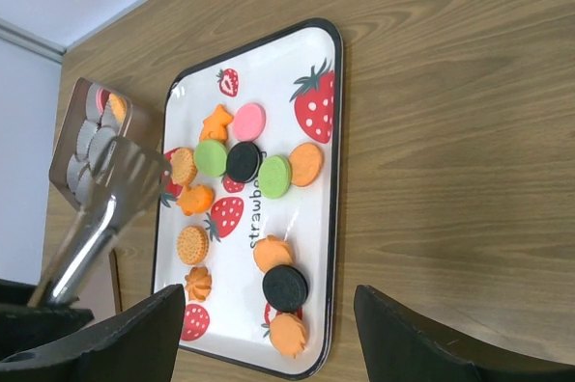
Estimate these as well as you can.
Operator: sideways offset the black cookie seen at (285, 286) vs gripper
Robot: Close to 16 millimetres to the right.
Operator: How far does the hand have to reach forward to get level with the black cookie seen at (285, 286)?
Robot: Roughly 105 millimetres ahead of the tips.
